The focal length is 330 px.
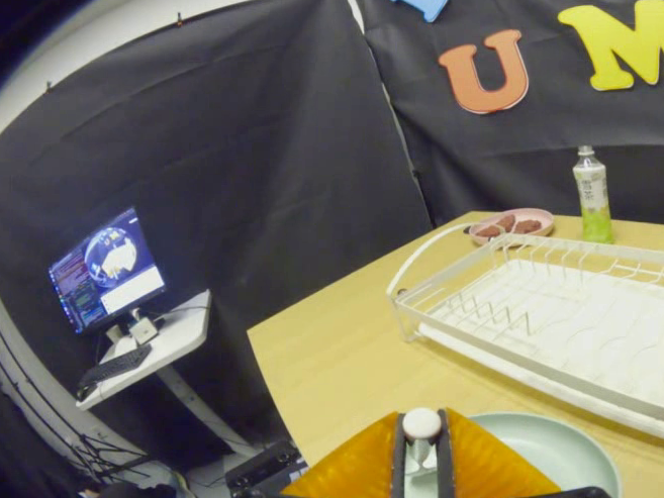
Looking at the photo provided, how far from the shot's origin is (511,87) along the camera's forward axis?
27.52 inches

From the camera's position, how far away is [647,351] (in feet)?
0.649

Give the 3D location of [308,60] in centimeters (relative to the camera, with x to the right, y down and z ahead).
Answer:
(-14.4, -76.7, 96.7)

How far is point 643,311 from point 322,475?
400 millimetres

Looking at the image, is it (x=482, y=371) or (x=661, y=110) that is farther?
(x=661, y=110)

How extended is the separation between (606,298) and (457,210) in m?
0.776

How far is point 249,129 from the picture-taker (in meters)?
0.986

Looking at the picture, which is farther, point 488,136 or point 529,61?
point 488,136

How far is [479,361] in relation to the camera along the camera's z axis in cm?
27.4

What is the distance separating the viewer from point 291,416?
1.128 ft

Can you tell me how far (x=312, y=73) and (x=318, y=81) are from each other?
0.046 metres

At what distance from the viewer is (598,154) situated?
0.559 m

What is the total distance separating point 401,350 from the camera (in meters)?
0.406

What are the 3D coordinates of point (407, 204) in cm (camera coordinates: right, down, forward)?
(25.9, -18.2, 111.6)

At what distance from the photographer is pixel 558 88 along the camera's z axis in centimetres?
58.4

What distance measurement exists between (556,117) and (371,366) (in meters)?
0.801

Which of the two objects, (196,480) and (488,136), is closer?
(488,136)
